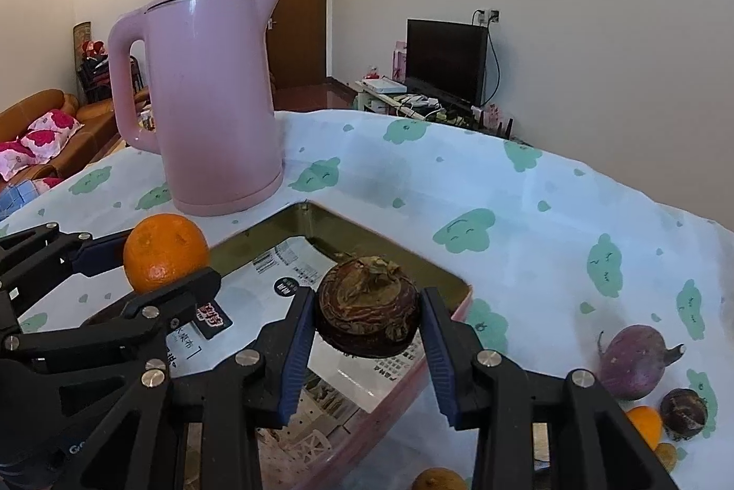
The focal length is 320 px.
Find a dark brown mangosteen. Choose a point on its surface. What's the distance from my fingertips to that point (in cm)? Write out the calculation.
Where the fingertips would meet: pixel (368, 301), depth ≈ 12.9 cm
Dark brown mangosteen: pixel (368, 311), depth ≈ 10.3 cm
Forward = object depth - fingertip depth = 10.3 - 12.9 = -2.6 cm
Right of the fingertips ≈ 0.0 cm
Down from the fingertips ≈ -0.4 cm
Distance = √(forward² + right² + down²) = √((-2.6)² + 0.0² + (-0.4)²) = 2.6 cm
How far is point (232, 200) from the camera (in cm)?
30.7
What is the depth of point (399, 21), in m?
2.269
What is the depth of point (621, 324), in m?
0.191
